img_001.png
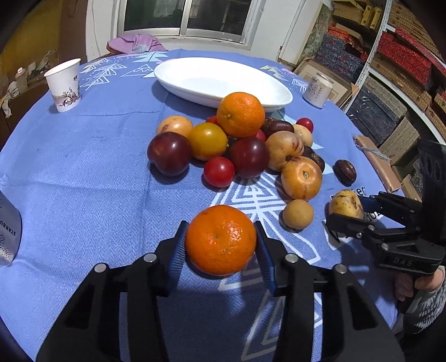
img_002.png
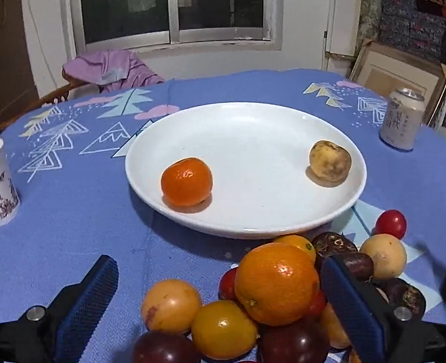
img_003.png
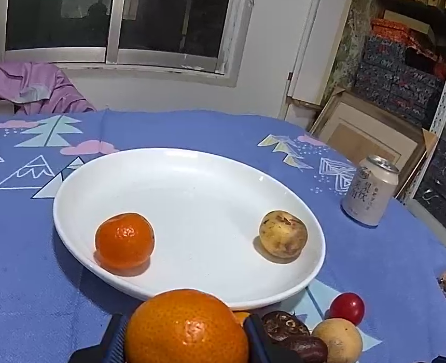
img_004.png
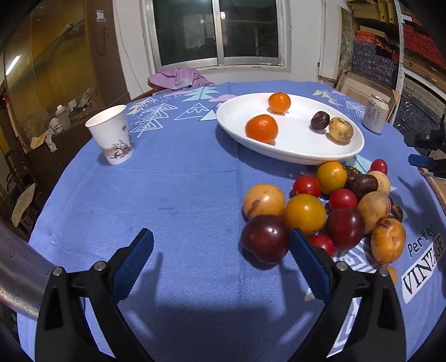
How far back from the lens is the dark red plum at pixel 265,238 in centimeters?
about 11.3 centimetres
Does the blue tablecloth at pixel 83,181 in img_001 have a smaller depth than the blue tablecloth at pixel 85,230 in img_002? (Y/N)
Y
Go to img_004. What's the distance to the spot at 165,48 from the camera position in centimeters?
about 106.1 centimetres
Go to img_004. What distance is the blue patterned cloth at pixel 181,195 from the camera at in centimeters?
about 18.9 centimetres
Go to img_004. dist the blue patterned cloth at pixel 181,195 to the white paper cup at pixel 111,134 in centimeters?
about 14.9 centimetres
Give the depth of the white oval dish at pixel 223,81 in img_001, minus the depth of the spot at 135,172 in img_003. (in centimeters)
-5.3 centimetres
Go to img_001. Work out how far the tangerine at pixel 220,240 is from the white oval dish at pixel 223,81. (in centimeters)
about 32.8 centimetres
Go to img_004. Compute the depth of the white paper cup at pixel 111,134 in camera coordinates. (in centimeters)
about 21.1 centimetres
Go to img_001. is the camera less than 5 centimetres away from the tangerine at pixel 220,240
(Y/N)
N
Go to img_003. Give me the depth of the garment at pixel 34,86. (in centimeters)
about 91.6 centimetres
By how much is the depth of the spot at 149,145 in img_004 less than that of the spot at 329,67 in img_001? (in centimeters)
76.8 centimetres
